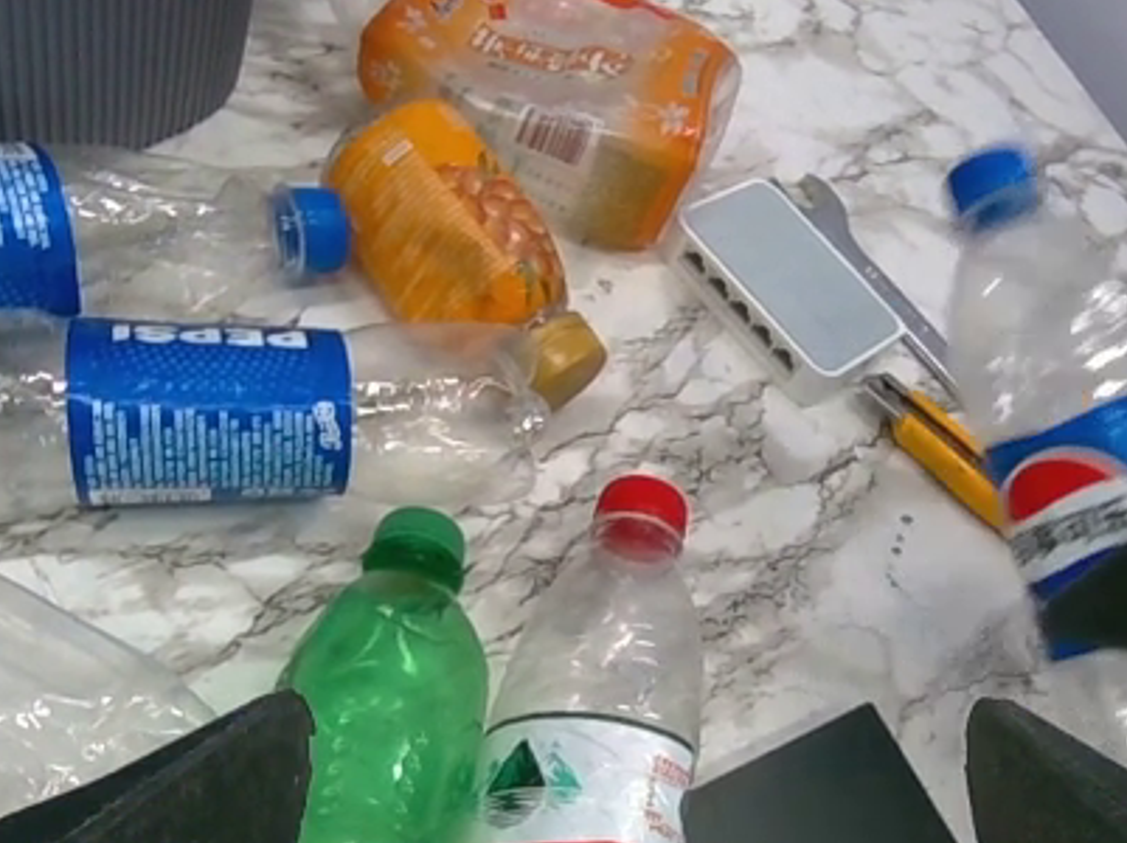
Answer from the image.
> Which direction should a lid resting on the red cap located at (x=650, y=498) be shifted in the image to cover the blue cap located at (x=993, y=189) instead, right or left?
right
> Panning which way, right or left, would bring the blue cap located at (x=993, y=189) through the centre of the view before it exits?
right
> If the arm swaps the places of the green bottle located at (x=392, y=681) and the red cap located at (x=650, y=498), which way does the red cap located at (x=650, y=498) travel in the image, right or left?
left
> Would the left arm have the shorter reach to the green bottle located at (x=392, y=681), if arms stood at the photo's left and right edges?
yes
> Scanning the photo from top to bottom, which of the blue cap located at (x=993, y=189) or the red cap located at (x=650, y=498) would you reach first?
the blue cap
